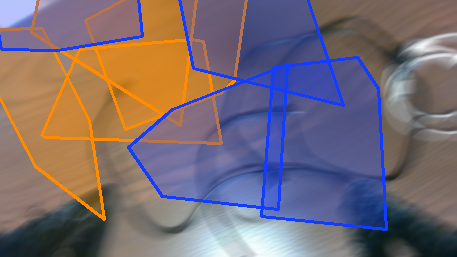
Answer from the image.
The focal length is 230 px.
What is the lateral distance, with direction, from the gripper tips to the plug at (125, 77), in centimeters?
15 left
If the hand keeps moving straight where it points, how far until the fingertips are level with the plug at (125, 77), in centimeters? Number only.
27
